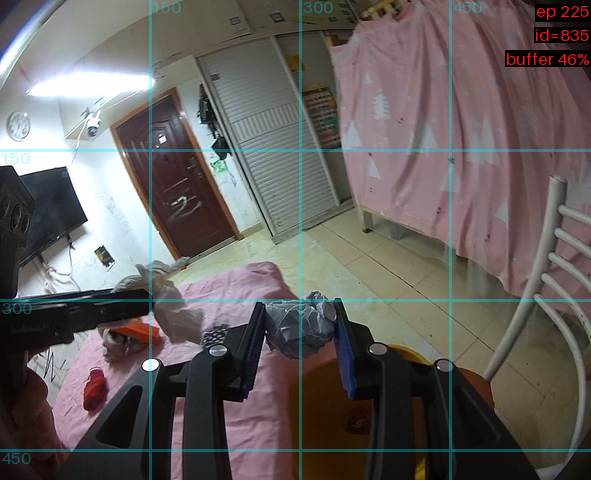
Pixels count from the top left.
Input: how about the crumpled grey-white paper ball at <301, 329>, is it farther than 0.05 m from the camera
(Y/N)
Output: Y
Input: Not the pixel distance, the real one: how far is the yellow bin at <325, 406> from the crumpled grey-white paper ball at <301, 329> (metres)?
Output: 0.3
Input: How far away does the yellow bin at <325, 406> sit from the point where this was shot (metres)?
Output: 0.3
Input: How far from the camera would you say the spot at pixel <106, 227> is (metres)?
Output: 1.6
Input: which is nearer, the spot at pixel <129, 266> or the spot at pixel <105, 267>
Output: spot at pixel <105, 267>
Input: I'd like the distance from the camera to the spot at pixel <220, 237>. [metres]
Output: 2.7
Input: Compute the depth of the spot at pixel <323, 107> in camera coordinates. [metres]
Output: 1.9
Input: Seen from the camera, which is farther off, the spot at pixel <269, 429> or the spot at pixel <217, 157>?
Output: spot at pixel <217, 157>
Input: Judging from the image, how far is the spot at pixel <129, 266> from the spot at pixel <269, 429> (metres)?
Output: 2.4
